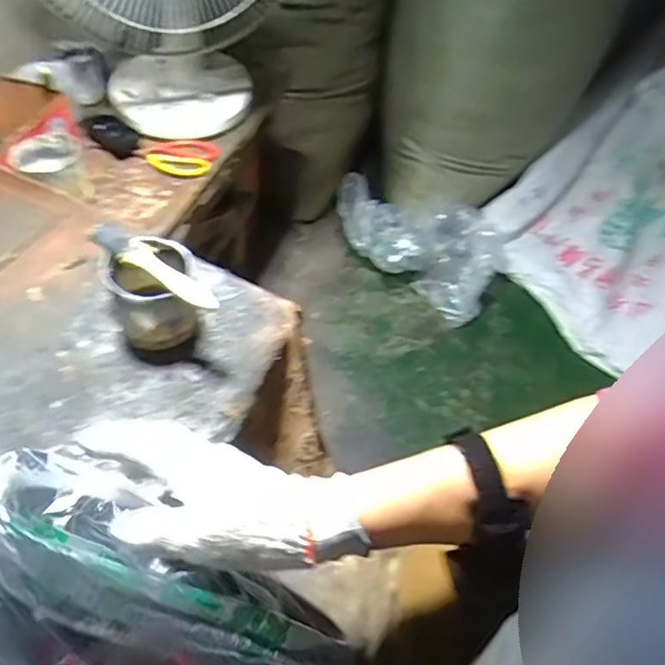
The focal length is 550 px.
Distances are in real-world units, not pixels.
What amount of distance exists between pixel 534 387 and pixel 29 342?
43.93 inches

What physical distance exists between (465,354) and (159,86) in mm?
883

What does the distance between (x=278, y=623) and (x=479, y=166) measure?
1382 mm

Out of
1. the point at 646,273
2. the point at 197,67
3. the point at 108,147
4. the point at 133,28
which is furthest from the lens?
the point at 646,273

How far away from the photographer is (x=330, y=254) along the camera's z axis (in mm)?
1506

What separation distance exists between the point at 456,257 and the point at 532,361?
327 millimetres

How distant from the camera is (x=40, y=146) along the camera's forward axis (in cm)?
77.6

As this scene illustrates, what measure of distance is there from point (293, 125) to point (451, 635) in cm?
129.8

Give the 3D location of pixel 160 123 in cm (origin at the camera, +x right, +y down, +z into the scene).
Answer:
(-29.9, -36.2, 95.5)

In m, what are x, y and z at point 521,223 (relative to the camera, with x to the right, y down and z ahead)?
(0.532, -0.308, 1.612)

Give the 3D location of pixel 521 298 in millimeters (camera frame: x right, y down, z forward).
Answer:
(489, -87, 1476)

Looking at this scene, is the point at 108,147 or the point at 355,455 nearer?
the point at 108,147

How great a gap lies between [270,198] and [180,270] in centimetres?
103.8

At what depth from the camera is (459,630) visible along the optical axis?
0.448 metres

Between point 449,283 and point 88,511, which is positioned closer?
point 88,511

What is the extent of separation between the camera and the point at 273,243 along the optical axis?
61.41 inches

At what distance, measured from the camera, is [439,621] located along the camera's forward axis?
1.491 feet

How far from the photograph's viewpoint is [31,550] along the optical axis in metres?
0.301

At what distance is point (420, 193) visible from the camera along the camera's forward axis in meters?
1.653

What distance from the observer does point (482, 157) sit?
1.563m

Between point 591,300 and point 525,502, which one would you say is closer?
point 525,502

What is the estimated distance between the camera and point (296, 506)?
1.198 ft

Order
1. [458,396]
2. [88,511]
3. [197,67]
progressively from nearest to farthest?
[88,511]
[197,67]
[458,396]
